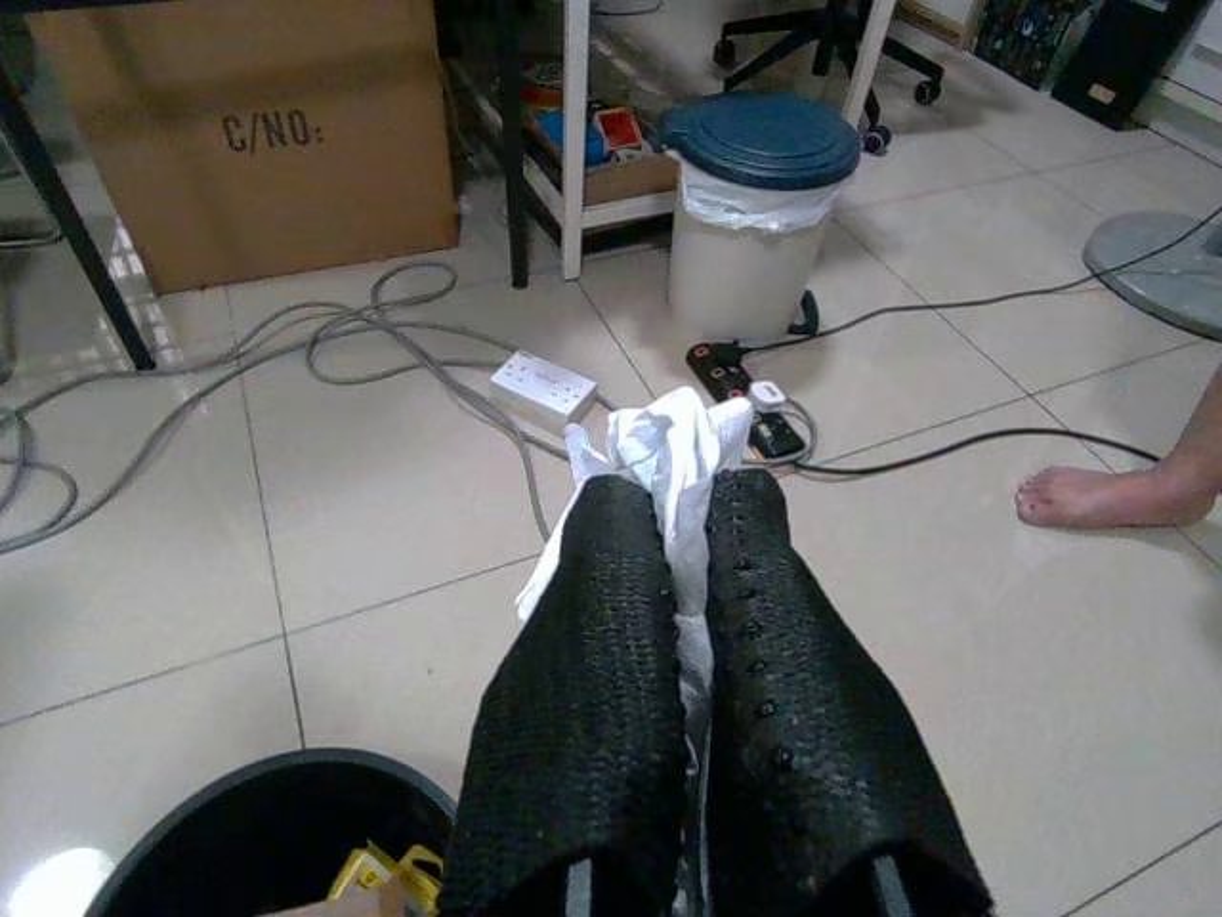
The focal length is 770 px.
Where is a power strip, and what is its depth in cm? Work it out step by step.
Location: (545, 392)
Edge pixels: (499, 370), (584, 412)
Apparent size = sqrt((584 - 499)^2 + (412 - 370)^2) = 95 px
Actual size ≈ 14.1 cm
Distance = focal length * actual size / apparent size = 770 * 14.1 / 95 = 114.3 cm
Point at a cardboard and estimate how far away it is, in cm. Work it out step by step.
Location: (264, 134)
Edge pixels: (94, 153), (443, 116)
Apparent size = sqrt((443 - 94)^2 + (153 - 116)^2) = 351 px
Actual size ≈ 48.3 cm
Distance = focal length * actual size / apparent size = 770 * 48.3 / 351 = 106.0 cm
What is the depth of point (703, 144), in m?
1.032
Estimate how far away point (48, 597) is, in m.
0.896
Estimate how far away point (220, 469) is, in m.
1.019
